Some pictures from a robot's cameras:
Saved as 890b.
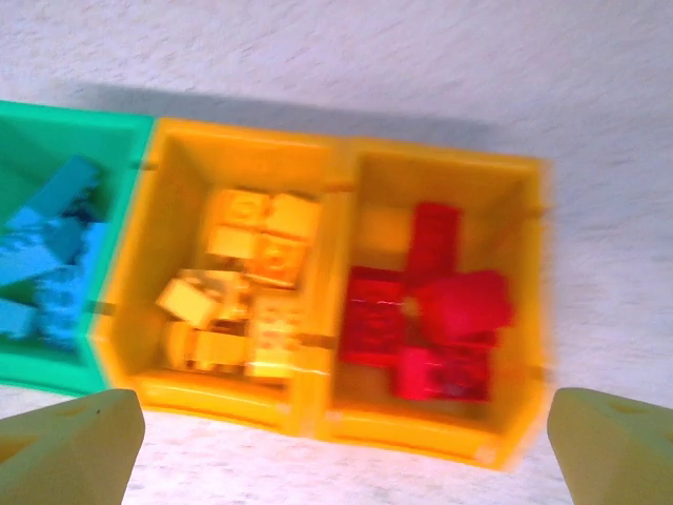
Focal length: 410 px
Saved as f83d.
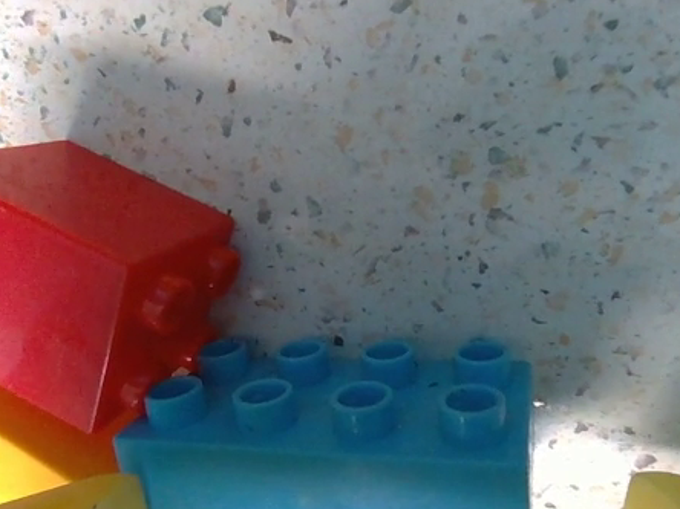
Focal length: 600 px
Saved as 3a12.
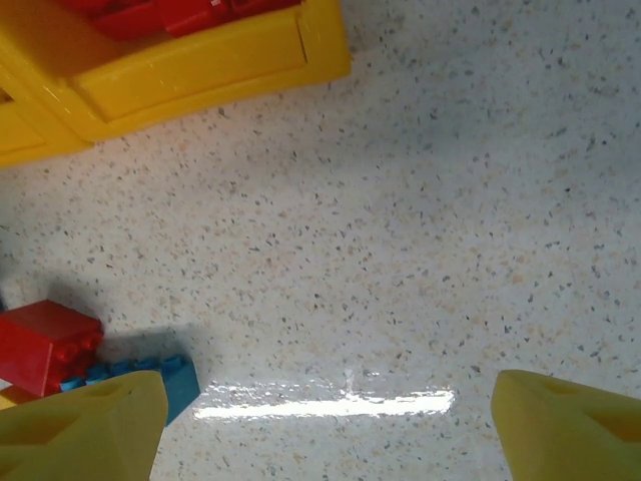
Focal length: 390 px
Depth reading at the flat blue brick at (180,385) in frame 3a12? ~19.7 centimetres
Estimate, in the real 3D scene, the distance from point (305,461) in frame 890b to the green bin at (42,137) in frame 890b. ~28.8 centimetres
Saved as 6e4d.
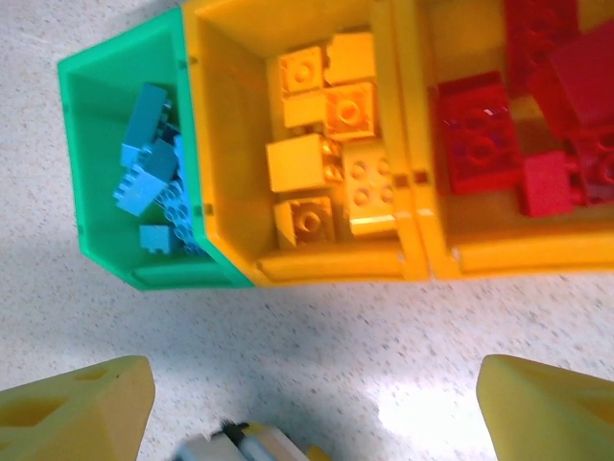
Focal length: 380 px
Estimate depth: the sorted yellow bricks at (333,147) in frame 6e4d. ~24.3 centimetres
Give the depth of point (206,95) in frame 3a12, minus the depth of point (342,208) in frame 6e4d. -10.7 centimetres
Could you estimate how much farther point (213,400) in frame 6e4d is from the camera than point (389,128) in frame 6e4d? ~15.8 centimetres
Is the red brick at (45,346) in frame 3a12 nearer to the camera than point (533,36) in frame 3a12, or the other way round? point (533,36) in frame 3a12
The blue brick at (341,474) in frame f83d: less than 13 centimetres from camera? yep
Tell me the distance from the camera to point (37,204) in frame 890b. ~27.2 centimetres
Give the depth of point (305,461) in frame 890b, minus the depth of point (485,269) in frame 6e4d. 7.2 centimetres
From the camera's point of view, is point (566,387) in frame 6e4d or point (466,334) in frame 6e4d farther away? point (466,334) in frame 6e4d
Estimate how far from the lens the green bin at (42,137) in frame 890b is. ~28.6 centimetres
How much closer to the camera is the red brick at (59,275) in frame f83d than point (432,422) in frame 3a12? 9.6 centimetres
